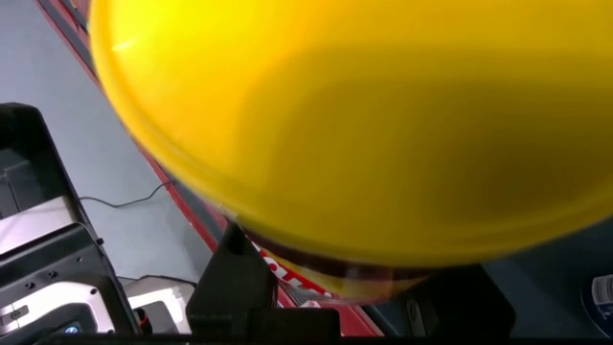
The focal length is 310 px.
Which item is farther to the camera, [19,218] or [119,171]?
[119,171]

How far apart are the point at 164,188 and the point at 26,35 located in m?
1.203

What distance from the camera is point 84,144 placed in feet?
4.488

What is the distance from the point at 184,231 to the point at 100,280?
2.450 ft

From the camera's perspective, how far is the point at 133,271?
1.172 metres

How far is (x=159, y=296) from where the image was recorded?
1.089m

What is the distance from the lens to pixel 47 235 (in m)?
0.474

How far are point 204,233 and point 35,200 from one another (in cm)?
71.2

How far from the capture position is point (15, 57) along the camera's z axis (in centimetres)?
155.3

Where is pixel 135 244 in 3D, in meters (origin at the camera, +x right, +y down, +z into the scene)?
(-0.655, 0.275, 1.207)

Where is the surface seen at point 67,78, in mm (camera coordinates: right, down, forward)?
(-1153, -462, 1513)

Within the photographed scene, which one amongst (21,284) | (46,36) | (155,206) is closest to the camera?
(21,284)

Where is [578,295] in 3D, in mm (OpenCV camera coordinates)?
(246, 110, 284)

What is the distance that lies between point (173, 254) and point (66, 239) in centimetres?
75.5

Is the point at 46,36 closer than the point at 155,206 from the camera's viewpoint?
No

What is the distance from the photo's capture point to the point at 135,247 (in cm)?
120.3

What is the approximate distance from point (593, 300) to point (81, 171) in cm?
158.9

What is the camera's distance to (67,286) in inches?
18.70

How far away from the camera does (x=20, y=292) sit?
1.489ft

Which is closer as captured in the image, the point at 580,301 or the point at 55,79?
the point at 580,301

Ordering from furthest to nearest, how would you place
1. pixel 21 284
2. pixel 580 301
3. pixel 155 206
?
pixel 155 206, pixel 21 284, pixel 580 301

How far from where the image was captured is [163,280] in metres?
1.124

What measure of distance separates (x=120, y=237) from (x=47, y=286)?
824mm
